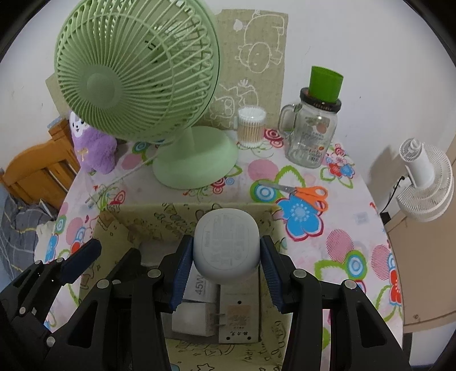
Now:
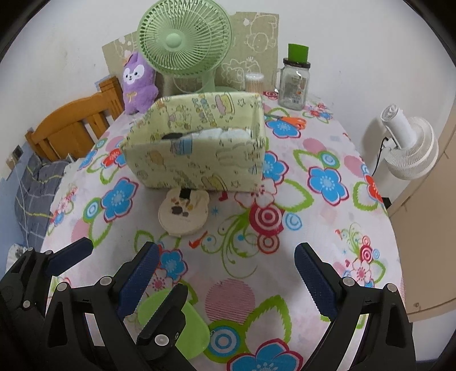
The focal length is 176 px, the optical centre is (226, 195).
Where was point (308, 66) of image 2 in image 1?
[338, 107]
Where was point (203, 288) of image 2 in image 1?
out of view
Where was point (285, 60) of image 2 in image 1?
[303, 94]
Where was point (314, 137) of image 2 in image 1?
[340, 227]
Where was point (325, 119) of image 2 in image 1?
[348, 179]
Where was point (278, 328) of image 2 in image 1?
out of view
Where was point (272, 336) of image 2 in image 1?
out of view
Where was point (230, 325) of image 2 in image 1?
out of view
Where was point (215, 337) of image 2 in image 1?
out of view
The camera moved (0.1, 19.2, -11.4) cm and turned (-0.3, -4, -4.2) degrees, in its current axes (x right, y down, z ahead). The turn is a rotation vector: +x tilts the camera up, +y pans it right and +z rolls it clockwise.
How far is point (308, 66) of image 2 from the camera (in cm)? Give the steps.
Same point in image 1: (338, 107)
Lens distortion: too large to triangulate
Depth ≈ 31.0 cm
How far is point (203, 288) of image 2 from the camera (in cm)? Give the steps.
Same point in image 1: out of view, so can't triangulate
Depth ≈ 18.9 cm
